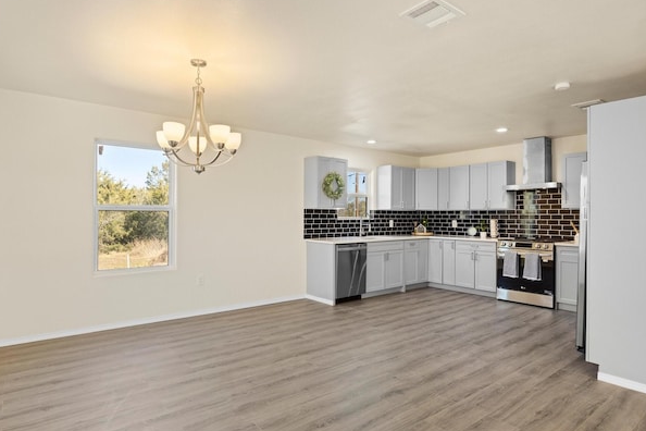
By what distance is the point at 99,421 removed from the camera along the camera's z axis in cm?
243

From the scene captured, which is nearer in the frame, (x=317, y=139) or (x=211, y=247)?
(x=211, y=247)

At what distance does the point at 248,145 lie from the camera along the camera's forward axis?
5445mm

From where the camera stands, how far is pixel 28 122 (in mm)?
3920

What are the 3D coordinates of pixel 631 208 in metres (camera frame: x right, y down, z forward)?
(2.29, -0.05, 2.92)

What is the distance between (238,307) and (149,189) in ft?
6.25

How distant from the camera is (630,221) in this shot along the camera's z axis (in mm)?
2920

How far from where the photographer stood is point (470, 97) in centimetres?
393

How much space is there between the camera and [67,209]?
13.6 ft

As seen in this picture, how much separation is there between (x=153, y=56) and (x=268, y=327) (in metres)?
2.95

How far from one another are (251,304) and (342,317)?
1.33m

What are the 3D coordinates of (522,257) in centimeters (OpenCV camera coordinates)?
(288, 60, 568)

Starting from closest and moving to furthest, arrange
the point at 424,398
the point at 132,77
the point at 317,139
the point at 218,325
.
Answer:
the point at 424,398 → the point at 132,77 → the point at 218,325 → the point at 317,139

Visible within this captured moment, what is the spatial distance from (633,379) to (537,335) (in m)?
1.26

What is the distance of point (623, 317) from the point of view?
2953 millimetres

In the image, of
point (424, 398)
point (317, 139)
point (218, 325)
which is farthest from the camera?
point (317, 139)

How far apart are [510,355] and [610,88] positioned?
260 centimetres

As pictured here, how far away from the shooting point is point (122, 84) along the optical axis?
360 centimetres

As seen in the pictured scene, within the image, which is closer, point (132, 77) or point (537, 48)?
point (537, 48)

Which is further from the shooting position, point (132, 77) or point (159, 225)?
point (159, 225)

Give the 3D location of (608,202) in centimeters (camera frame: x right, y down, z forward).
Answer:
(220, -10, 303)

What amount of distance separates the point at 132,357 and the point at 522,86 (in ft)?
14.0

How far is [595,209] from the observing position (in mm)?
3097
